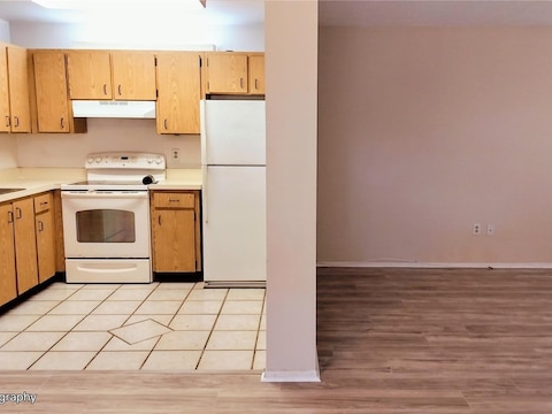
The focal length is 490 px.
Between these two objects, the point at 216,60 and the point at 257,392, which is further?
the point at 216,60

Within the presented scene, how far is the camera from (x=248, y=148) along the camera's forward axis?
408cm

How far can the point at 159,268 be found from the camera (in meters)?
4.41

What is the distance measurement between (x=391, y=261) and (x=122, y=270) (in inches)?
100

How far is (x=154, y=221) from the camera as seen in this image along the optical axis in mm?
4364

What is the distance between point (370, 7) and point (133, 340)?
122 inches

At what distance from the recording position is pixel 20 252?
384 cm

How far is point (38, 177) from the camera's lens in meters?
4.86

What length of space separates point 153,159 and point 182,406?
118 inches

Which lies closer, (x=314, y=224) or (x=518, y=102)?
(x=314, y=224)

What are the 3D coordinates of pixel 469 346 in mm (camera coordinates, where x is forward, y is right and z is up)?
(2881, 1166, -841)

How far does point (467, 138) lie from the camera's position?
465 cm

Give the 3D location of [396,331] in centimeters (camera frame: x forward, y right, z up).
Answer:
(314, 78, -81)

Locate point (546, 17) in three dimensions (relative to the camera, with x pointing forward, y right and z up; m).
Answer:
(4.16, 2.37, 1.66)

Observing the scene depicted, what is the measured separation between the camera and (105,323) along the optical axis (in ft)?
11.3

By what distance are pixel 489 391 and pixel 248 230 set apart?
235 cm

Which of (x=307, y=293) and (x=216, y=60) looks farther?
(x=216, y=60)

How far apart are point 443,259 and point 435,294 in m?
0.99

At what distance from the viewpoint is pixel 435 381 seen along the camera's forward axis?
2481mm

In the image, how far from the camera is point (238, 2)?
3897 mm

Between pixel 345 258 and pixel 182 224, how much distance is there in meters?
1.65
